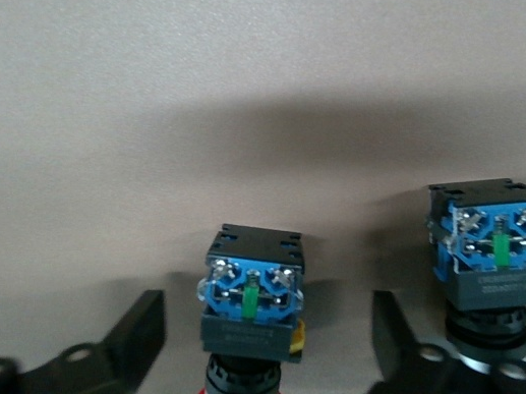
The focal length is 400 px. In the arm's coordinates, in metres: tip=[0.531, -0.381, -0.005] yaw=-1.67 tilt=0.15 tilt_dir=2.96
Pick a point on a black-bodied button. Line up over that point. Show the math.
Black-bodied button: at (251, 296)
Spot straight below the gripper: (268, 303)
Gap right in the image: about -0.003 m
Gap up in the image: about 0.019 m
Image right, in the arm's axes = (cos(yaw), sin(yaw)) = (cos(-1.67), sin(-1.67)) = (-0.099, -0.995)
Image up, in the arm's axes = (-sin(yaw), cos(yaw)) = (0.995, -0.099)
Move = gap right * image right + gap up * image up = -0.003 * (-0.099, -0.995) + 0.019 * (0.995, -0.099) = (0.019, 0.001) m
Target = tip + move = (0.531, -0.381) + (0.019, 0.001) = (0.550, -0.380) m
Distance to move = sqrt(0.019^2 + 0.001^2) = 0.019 m
Lined up already (within 0.02 m)? 0.019 < 0.02, so yes
